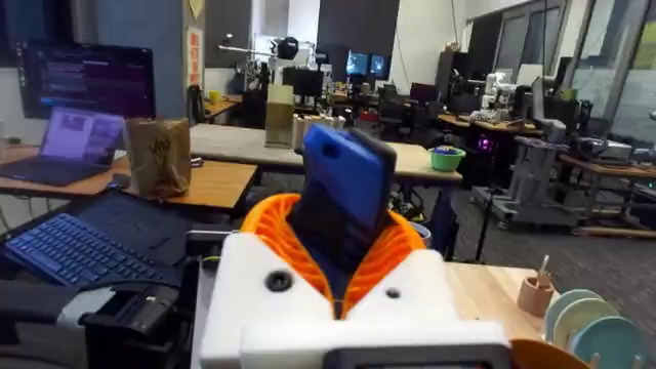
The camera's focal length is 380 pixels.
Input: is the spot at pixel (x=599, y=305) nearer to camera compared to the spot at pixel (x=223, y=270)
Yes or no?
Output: no
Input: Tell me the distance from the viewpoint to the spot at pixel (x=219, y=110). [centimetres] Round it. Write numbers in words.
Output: four hundred thirty-seven centimetres
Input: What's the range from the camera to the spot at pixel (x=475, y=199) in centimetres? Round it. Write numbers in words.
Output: four hundred forty-five centimetres
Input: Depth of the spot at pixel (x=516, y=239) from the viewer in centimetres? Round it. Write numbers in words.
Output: three hundred fifty-four centimetres
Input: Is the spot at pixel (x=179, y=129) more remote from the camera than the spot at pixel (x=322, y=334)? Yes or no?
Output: yes
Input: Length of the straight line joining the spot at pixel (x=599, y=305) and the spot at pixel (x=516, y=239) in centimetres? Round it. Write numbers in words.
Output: three hundred twenty-two centimetres
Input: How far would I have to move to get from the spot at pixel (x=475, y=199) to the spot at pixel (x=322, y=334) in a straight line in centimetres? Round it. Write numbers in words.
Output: four hundred sixty-seven centimetres
